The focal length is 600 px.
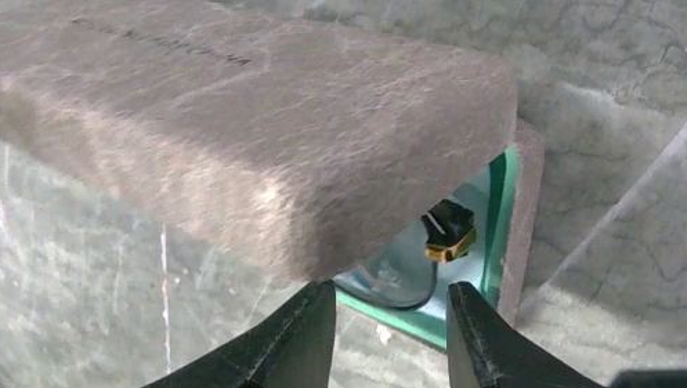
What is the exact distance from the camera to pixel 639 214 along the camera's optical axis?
0.437 feet

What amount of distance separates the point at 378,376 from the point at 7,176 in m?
0.256

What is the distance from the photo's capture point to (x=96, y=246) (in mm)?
309

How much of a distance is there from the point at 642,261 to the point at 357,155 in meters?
0.085

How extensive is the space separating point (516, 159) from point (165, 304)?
197 millimetres

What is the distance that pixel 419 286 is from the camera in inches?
6.36

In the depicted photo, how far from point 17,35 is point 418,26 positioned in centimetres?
9.8

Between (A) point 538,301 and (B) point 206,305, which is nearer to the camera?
(A) point 538,301

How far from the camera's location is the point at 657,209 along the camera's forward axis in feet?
0.428

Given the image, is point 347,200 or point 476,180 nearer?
point 347,200

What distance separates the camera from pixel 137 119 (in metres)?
0.107

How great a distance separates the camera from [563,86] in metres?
0.138

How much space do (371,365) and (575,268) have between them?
8.6 cm

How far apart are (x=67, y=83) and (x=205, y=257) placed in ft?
0.442

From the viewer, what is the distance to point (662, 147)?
126 millimetres

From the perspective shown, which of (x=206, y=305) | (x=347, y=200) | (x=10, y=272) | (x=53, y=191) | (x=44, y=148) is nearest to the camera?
(x=347, y=200)

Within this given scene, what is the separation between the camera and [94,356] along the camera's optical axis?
0.344 m

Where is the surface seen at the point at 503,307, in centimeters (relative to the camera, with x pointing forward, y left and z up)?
(15.4, -4.3, -3.0)

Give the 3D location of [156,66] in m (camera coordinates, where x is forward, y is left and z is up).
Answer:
(0.128, 0.037, 0.026)

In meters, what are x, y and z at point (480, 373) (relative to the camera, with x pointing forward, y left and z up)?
(0.083, -0.020, -0.026)

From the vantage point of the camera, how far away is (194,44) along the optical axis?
0.455 ft

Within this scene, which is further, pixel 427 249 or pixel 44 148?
pixel 427 249

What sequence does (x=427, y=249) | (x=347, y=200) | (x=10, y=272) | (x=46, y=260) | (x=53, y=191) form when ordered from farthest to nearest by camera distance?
(x=10, y=272) → (x=46, y=260) → (x=53, y=191) → (x=427, y=249) → (x=347, y=200)
